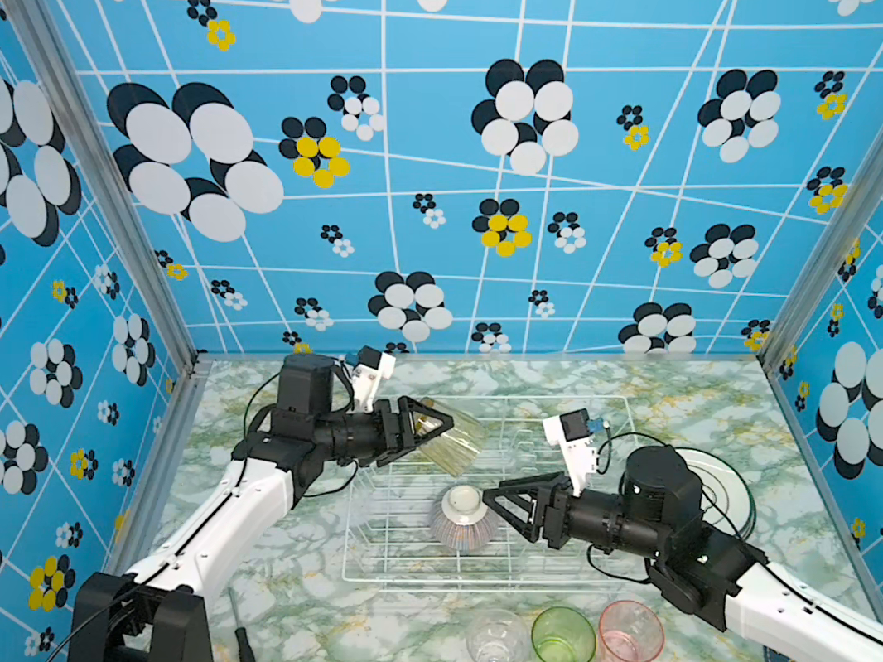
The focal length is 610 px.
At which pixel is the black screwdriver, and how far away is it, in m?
(243, 648), 0.856 m
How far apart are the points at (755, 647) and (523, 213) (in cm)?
75.1
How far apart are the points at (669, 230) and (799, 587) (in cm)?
70.6
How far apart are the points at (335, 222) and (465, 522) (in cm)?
55.2
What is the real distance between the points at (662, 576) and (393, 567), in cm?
46.2
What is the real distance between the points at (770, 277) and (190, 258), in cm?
105.1
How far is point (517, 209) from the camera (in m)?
1.03
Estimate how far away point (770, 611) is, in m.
0.52
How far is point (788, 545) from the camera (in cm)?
96.4
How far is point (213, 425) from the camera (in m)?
1.13
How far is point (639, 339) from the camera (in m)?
1.23
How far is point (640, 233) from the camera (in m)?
1.06
